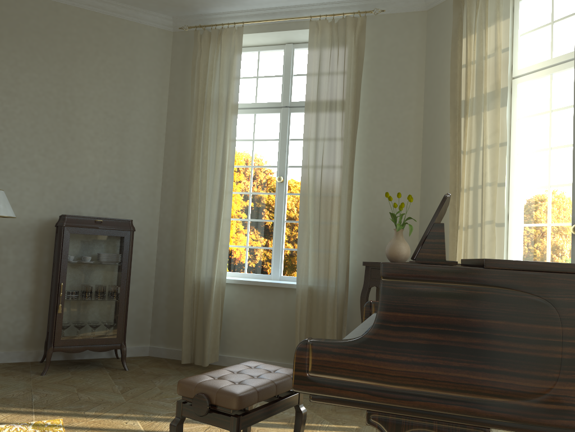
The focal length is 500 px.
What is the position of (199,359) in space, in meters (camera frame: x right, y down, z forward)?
(-0.86, 1.38, 4.82)

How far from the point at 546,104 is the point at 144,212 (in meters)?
3.87

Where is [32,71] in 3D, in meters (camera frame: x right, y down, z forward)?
(-2.46, -1.39, 4.79)

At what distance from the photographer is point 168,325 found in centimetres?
518

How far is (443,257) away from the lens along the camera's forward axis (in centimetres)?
180

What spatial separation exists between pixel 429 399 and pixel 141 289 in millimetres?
4288

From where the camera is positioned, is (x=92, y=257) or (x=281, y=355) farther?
(x=281, y=355)

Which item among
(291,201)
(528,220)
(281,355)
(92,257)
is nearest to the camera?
(528,220)

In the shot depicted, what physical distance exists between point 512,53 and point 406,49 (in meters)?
0.95

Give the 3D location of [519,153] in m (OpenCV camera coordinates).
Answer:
(1.88, -0.50, 4.02)

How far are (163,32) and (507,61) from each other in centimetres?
355

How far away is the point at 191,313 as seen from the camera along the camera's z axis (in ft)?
16.1

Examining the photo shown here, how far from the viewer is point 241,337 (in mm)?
4937

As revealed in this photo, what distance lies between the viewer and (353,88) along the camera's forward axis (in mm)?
4673

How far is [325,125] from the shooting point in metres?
4.68

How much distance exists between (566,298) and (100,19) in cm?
514

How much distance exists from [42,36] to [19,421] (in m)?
3.54

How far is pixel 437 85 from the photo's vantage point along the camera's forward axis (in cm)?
447

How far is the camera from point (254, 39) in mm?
5313

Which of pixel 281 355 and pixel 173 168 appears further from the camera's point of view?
pixel 173 168

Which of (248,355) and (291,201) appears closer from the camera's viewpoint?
(248,355)

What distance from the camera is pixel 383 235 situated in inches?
182

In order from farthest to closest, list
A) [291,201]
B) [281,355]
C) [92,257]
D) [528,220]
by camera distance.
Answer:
[291,201] → [281,355] → [92,257] → [528,220]
